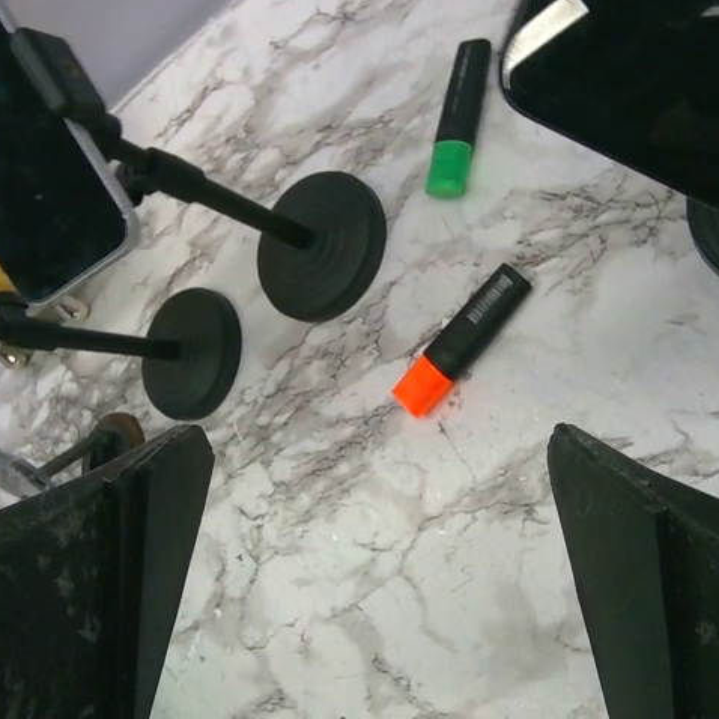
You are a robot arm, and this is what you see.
[request] Trimming the picture strip by strip from its bottom, does the phone at (0, 163) survive longer than the orange highlighter at (476, 327)?
a: no
b: yes
[reply] b
[request] If a reach ended at the orange highlighter at (476, 327) instead of the phone at (0, 163), which way must the arm go to fix it, right or left?
a: left
b: right
[reply] a
[request] Trimming the image from the top edge downward, which of the phone at (0, 163) or the orange highlighter at (476, 327) stays visible longer?
a: the phone
b: the orange highlighter
[reply] b
[request] Scanning the photo from the right edge inward, does the phone at (0, 163) show up earlier than the orange highlighter at (476, 327)?
a: yes
b: no
[reply] b
